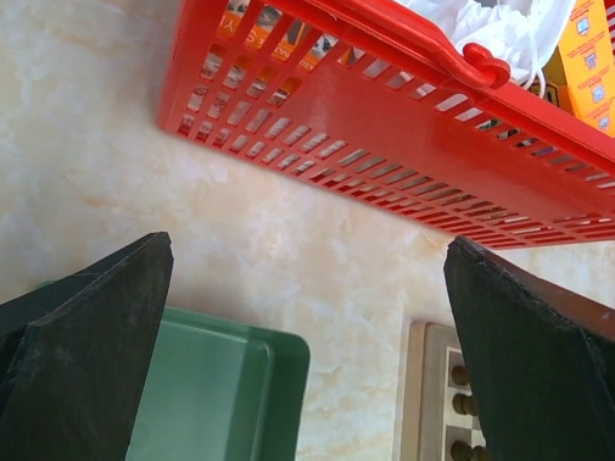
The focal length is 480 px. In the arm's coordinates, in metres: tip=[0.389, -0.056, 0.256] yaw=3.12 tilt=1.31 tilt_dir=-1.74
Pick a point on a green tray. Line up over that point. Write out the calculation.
Green tray: at (218, 415)
Going straight down, the gripper lands at: (152, 328)
Offset right in the picture ≈ 0.054 m
Offset up in the picture ≈ -0.058 m
Picture right, in the arm's axes = (cos(yaw), sin(yaw)) = (cos(3.12), sin(3.12)) = (-1.000, 0.022)
Picture up, in the arm's axes = (-sin(yaw), cos(yaw)) = (-0.022, -1.000)
Move = offset right × picture right + offset up × picture up = 0.054 × (-1.000, 0.022) + (-0.058) × (-0.022, -1.000) = (-0.053, 0.059) m
Goal = tip + move = (0.389, -0.056) + (-0.053, 0.059) = (0.336, 0.003) m
Length of the move = √((-0.053)² + 0.059²) = 0.079 m
Lined up before moving (within 0.02 m)? 0.079 ≥ 0.02, so no
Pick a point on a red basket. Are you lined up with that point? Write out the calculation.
Red basket: at (411, 149)
Going straight down, the gripper lands at: (152, 328)
Offset right in the picture ≈ 0.130 m
Offset up in the picture ≈ 0.110 m
Picture right, in the arm's axes = (cos(yaw), sin(yaw)) = (cos(3.12), sin(3.12)) = (-1.000, 0.022)
Picture up, in the arm's axes = (-sin(yaw), cos(yaw)) = (-0.022, -1.000)
Move = offset right × picture right + offset up × picture up = 0.130 × (-1.000, 0.022) + 0.110 × (-0.022, -1.000) = (-0.132, -0.107) m
Goal = tip + move = (0.389, -0.056) + (-0.132, -0.107) = (0.257, -0.163) m
Length of the move = √((-0.132)² + (-0.107)²) = 0.170 m
Lined up (within 0.02 m)? 0.170 ≥ 0.02, so no
